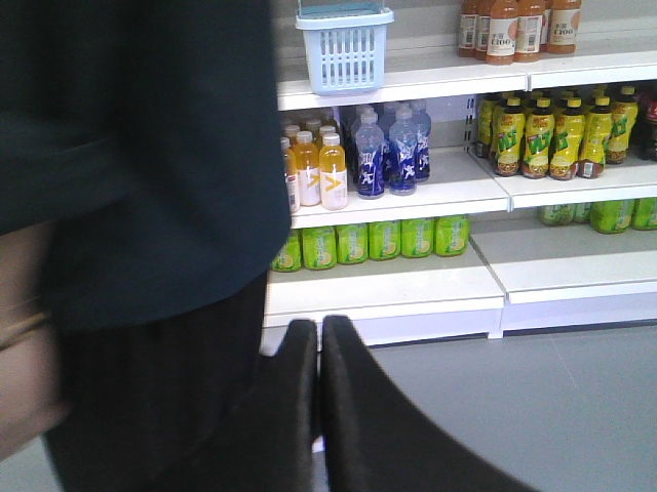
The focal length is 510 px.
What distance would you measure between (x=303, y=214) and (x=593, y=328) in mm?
886

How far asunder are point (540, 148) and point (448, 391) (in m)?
0.664

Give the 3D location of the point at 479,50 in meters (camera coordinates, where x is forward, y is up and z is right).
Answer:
(1.287, 0.446, 0.413)

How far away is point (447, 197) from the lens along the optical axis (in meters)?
1.302

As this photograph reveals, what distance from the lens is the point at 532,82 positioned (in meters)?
1.134

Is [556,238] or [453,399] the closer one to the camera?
[453,399]

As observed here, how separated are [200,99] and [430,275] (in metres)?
1.174

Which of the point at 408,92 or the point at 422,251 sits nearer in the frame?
the point at 408,92

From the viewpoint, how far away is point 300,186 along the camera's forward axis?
4.149 feet

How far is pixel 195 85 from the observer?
1.200 feet

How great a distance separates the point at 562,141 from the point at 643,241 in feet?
1.604

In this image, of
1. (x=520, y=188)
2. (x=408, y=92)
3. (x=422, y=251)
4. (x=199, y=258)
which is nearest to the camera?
(x=199, y=258)

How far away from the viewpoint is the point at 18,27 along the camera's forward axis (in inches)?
11.93

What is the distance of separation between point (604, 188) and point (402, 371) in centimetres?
69.0

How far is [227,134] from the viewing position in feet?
1.296

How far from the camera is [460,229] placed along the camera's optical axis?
4.817ft

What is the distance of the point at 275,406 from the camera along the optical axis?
83 millimetres

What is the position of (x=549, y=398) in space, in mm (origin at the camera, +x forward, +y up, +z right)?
(1226, -415, 560)

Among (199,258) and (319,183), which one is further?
(319,183)

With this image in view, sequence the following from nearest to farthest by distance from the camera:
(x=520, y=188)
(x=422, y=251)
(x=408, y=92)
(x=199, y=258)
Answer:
(x=199, y=258) → (x=408, y=92) → (x=520, y=188) → (x=422, y=251)

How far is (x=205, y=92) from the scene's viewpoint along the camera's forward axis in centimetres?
37.2

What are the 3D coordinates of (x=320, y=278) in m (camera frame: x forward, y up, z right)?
(1.466, -0.152, 0.012)

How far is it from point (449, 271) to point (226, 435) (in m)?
1.444
